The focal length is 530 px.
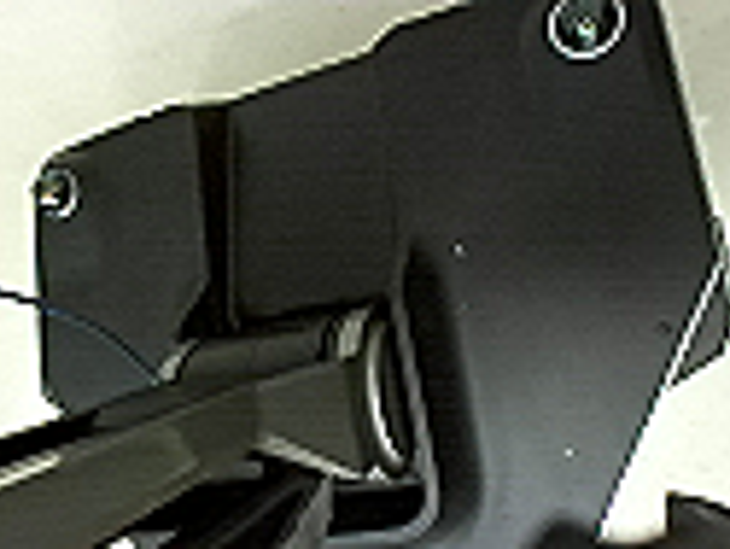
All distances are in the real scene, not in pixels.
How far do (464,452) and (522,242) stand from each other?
0.531ft

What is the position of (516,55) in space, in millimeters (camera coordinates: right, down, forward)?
(117, -170, 399)

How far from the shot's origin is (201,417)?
23.3 cm

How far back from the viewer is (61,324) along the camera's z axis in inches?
22.90

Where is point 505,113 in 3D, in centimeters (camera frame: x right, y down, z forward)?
(10.8, -12.4, 39.9)

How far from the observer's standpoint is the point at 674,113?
35.6 cm

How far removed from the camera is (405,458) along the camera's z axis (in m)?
0.36

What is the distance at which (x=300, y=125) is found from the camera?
52.9cm

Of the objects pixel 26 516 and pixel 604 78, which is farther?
pixel 604 78

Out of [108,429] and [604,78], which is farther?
[604,78]

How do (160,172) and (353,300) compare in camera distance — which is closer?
(353,300)

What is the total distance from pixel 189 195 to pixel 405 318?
0.882 ft

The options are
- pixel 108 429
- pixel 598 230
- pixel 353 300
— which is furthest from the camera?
pixel 353 300

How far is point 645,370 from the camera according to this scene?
1.143 feet

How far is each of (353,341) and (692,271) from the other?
0.776ft

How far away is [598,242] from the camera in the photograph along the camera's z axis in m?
0.37

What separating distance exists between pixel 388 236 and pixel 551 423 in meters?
0.20

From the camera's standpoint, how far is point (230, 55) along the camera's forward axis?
32.28 inches

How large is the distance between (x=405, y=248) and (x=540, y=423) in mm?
164

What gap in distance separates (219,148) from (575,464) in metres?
0.43

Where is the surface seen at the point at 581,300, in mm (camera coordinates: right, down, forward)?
(156, 19, 369)

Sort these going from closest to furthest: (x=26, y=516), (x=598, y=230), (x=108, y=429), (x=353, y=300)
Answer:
(x=26, y=516), (x=108, y=429), (x=598, y=230), (x=353, y=300)

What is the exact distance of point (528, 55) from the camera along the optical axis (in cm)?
39.5
